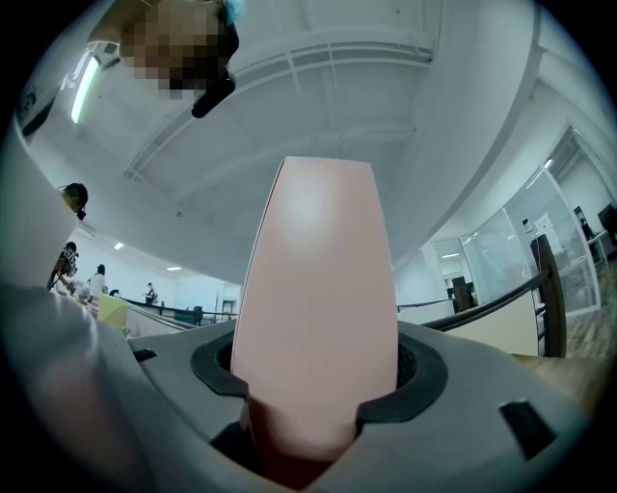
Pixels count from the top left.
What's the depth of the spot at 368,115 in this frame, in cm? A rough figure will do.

Looks like 174 cm.

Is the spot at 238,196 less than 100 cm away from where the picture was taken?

no

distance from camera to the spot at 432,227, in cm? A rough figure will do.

Roughly 212 cm.

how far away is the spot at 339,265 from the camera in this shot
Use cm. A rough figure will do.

The depth is 7 cm.

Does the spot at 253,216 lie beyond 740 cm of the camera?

no

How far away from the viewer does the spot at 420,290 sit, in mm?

2961 mm or so.

